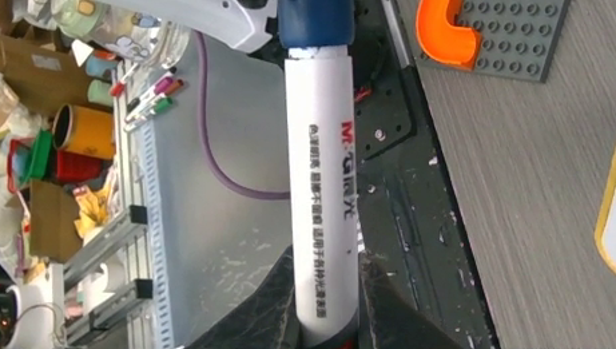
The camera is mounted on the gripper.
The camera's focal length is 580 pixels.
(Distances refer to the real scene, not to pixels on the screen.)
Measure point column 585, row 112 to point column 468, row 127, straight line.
4.0 in.
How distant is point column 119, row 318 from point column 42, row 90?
90.8 in.
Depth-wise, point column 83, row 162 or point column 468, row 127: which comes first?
Point column 468, row 127.
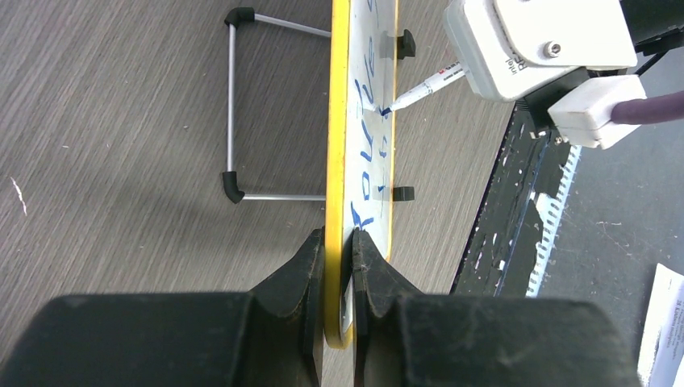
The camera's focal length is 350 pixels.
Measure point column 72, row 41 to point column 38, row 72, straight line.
1.2 in.
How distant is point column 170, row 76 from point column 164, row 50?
0.8 in.
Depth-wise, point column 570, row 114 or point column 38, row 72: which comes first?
Point column 570, row 114.
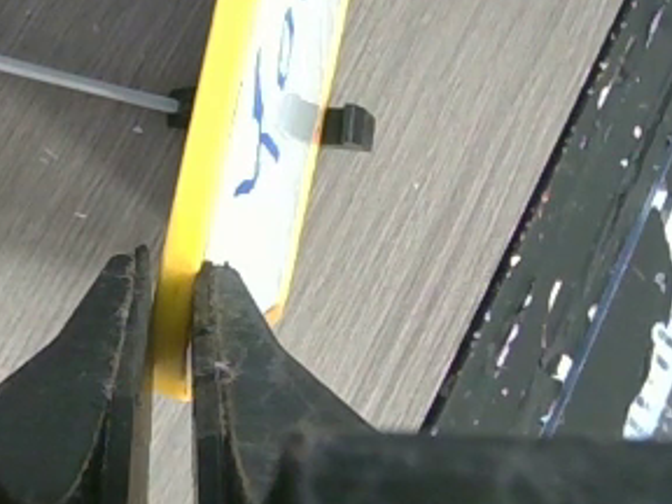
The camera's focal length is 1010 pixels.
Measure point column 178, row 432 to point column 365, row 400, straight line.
12.8 in.
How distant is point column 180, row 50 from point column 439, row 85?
4.7 in.
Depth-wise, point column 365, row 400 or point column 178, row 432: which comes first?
Point column 178, row 432.
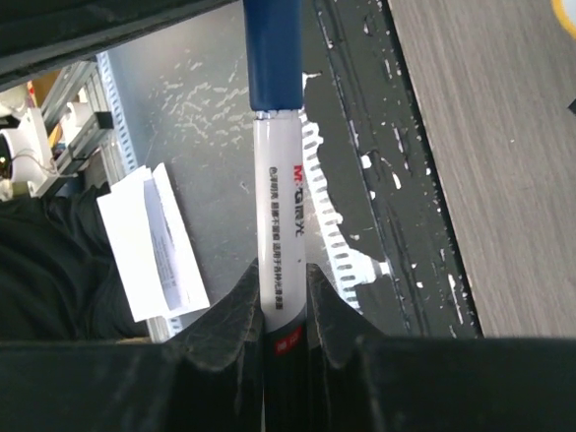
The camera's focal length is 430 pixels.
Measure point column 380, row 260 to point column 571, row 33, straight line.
8.4 in.
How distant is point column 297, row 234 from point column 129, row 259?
24.9 in.
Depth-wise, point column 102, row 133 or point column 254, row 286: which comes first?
Point column 254, row 286.
